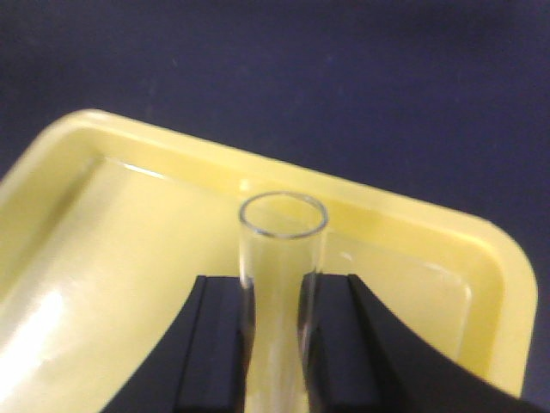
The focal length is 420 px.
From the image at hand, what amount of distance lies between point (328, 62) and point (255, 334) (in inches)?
10.64

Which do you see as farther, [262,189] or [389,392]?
[262,189]

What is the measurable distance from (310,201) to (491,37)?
9.32 inches

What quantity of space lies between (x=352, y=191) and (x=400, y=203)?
0.089 feet

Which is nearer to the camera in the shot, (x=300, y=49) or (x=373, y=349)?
(x=373, y=349)

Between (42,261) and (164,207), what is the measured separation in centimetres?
9.1

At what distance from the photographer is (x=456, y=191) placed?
0.263 metres

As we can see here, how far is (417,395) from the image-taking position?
6.2 centimetres

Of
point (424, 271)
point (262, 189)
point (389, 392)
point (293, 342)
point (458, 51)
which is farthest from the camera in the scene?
point (458, 51)

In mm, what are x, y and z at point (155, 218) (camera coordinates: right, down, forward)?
(-83, 18, 295)

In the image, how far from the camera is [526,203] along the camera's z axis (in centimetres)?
25.2

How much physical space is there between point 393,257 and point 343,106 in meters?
0.122

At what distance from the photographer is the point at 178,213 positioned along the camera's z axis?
292 mm

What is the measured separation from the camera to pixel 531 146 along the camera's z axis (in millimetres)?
269

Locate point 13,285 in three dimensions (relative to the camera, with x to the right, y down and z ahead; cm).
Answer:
(-17.6, 6.2, 28.8)

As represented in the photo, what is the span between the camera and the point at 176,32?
387 mm

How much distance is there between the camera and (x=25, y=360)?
264 mm

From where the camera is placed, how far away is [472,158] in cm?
27.2

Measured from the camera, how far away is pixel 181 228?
0.940ft

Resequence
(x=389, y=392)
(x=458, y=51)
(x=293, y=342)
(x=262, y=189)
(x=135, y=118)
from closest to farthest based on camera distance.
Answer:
1. (x=389, y=392)
2. (x=293, y=342)
3. (x=262, y=189)
4. (x=458, y=51)
5. (x=135, y=118)

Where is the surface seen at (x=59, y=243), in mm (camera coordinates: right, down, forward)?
(-151, 35, 301)

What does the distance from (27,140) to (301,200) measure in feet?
0.981
